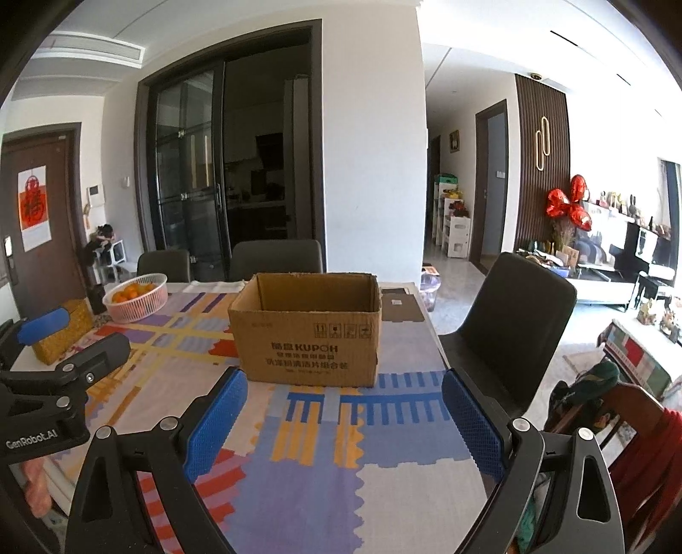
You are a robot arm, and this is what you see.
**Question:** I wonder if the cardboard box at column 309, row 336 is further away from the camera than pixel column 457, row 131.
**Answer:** no

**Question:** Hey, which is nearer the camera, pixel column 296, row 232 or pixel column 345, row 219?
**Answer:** pixel column 345, row 219

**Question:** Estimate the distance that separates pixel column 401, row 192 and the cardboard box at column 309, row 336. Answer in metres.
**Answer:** around 1.29 metres

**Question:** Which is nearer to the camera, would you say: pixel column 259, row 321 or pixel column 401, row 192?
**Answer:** pixel column 259, row 321

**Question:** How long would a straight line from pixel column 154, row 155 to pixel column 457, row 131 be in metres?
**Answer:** around 4.10 metres

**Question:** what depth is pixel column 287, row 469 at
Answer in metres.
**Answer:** around 0.28 metres

